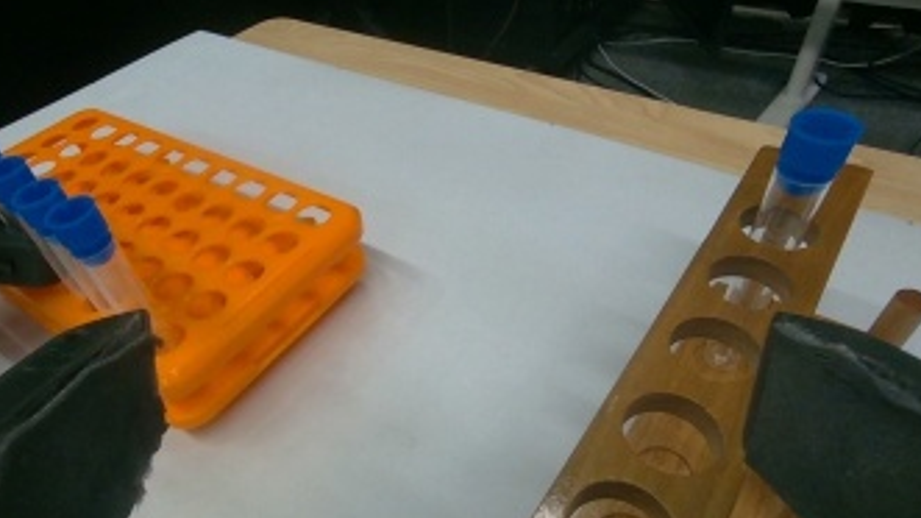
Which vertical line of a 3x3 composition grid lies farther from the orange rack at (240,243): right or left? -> right
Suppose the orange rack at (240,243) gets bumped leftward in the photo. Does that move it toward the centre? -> no
